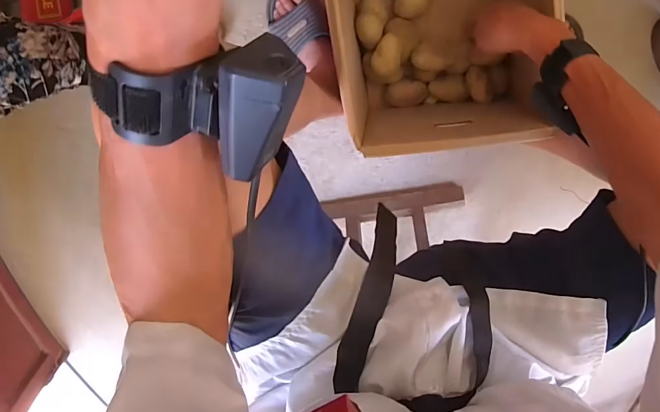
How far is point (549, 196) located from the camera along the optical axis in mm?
728

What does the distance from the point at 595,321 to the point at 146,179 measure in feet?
1.31

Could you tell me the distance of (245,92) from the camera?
0.520 ft

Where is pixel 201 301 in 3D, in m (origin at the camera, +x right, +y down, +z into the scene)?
(-0.088, 0.065, 0.259)

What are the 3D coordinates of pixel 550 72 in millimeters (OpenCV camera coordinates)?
(210, -127, 335)

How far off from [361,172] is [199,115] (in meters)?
0.60

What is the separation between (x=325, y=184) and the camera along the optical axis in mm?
784

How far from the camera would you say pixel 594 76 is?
28.7 cm

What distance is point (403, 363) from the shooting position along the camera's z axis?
0.35 meters

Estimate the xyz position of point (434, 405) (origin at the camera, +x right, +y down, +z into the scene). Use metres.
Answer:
(0.087, 0.193, 0.345)

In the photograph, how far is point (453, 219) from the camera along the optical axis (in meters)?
0.77

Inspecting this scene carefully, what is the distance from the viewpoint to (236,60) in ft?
0.50

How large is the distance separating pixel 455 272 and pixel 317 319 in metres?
0.15

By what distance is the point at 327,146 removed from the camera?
74.4cm

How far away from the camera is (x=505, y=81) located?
0.61 metres
